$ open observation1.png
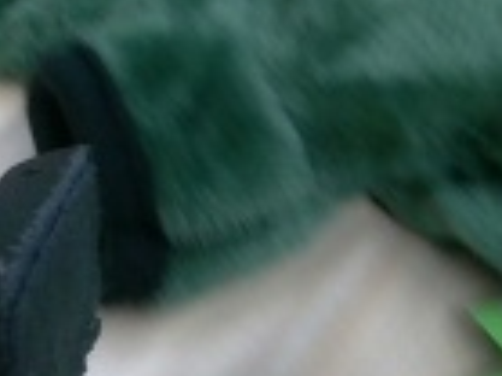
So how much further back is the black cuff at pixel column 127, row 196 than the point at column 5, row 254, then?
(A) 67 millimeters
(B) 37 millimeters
(A)
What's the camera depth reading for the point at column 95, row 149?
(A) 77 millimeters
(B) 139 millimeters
(B)
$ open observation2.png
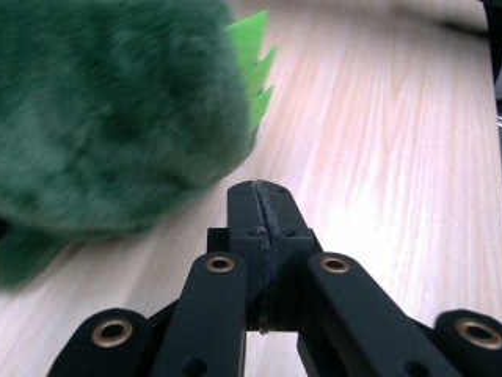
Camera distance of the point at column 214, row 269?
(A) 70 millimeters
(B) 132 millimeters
(A)
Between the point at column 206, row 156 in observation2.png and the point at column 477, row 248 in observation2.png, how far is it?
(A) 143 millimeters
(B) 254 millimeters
(A)
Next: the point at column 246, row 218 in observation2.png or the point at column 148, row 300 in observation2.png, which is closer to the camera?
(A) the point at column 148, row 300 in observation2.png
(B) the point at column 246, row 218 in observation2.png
(B)
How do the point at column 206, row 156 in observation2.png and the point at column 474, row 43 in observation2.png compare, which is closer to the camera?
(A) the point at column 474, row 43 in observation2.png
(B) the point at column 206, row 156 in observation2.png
(B)
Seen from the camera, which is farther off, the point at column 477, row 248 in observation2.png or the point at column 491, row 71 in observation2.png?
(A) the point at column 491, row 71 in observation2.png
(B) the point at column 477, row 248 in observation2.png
(A)
